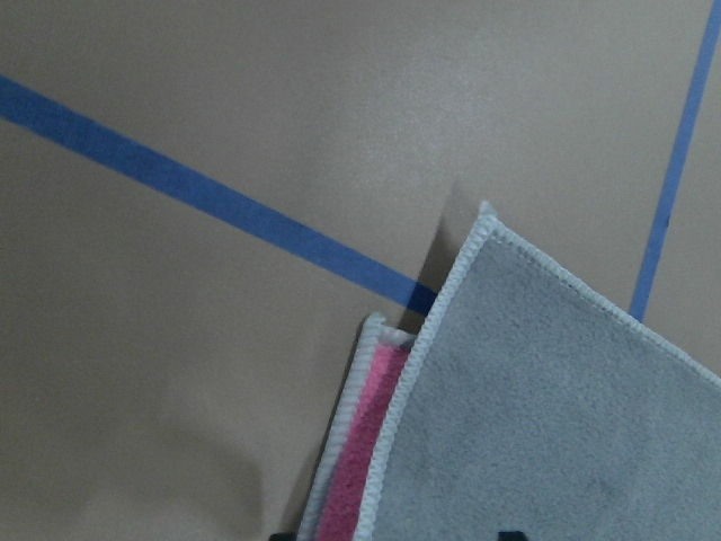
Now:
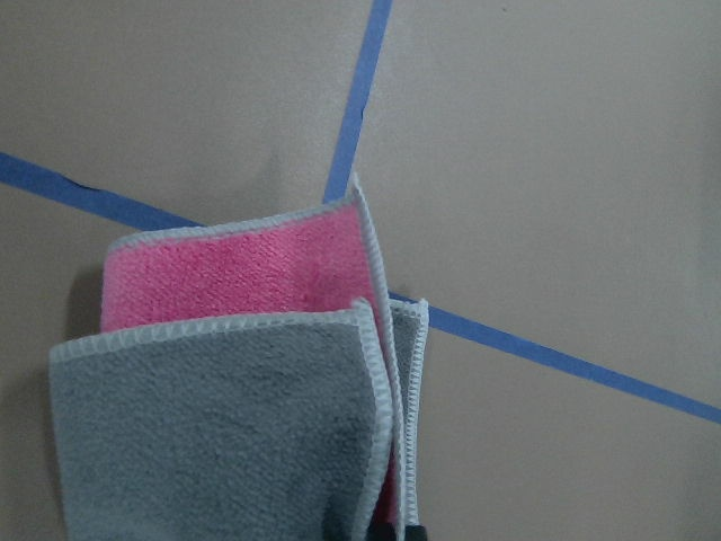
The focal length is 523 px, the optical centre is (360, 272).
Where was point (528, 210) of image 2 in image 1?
out of view
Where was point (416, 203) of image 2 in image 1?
[699, 314]
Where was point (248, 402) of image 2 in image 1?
out of view
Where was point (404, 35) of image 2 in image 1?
[708, 137]
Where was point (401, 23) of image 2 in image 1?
[706, 123]
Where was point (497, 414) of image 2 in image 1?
out of view
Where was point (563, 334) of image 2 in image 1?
out of view
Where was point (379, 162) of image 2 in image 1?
[674, 272]
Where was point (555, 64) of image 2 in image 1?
out of view
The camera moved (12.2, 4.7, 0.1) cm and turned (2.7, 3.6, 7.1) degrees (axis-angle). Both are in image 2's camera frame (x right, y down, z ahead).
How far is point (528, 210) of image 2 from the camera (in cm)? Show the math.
Same point in image 1: out of view, so can't triangulate
Depth ≈ 29.3 cm
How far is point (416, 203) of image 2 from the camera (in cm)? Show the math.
Same point in image 1: (699, 314)
Lens distortion: small
With the camera's turn undone = (699, 314) rotated by (-2.7, -3.6, -7.1) degrees = (659, 298)
Disparity in x = 659 - 416 = 243 px
Pixels from centre = 659 - 360 = 299 px
Depth = (focal length * move right - pixels from centre * move ahead) / disparity = (523 * 12.2 - 299 * 0.1) / 243 = (6380.6 - 29.9) / 243 = 6350.7 / 243 = 26.1 cm
